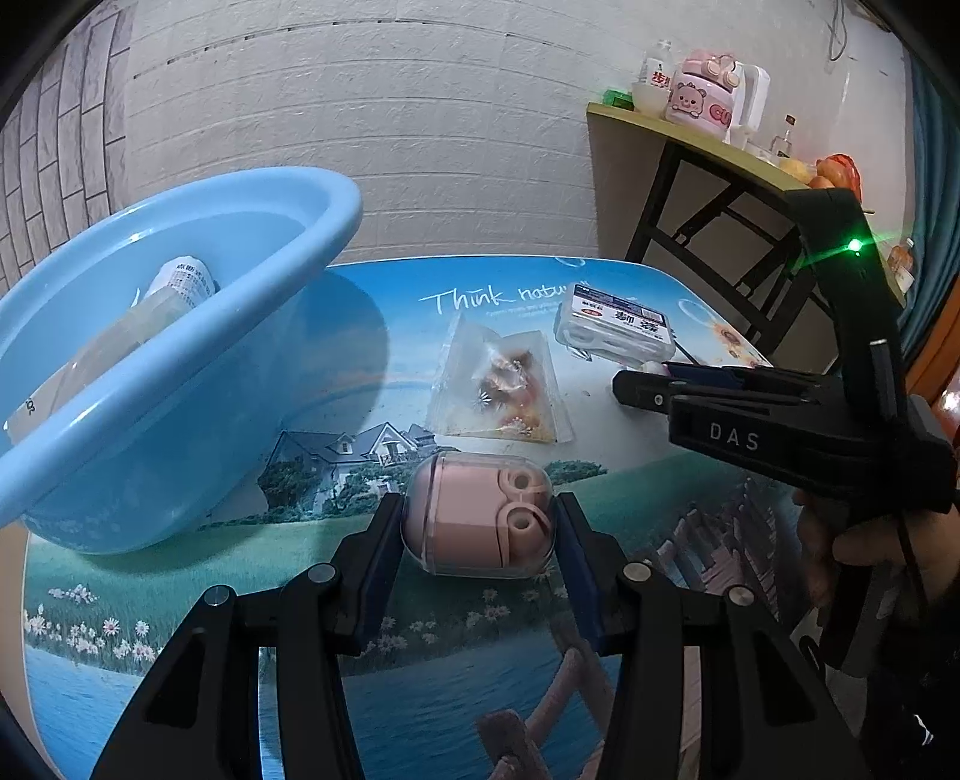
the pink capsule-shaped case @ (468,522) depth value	10.2 centimeters.
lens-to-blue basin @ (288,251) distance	7.5 centimeters.
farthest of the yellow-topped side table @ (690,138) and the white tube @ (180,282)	The yellow-topped side table.
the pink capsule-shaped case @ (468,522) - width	4.3 centimeters.
